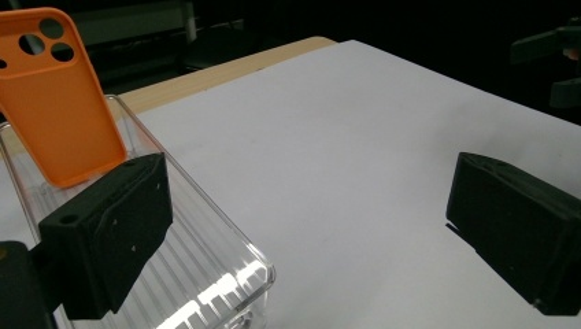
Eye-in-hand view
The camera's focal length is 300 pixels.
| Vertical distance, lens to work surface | 0.239 m. |
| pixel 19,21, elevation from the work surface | 0.146 m. |
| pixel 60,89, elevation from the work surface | 0.091 m. |
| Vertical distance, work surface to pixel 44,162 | 0.034 m. |
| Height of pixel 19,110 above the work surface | 0.083 m. |
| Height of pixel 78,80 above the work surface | 0.095 m. |
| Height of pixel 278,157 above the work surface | 0.000 m. |
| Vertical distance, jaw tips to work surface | 0.163 m. |
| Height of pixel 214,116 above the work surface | 0.000 m. |
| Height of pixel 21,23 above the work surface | 0.144 m. |
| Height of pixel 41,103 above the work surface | 0.084 m. |
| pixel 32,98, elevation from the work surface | 0.089 m. |
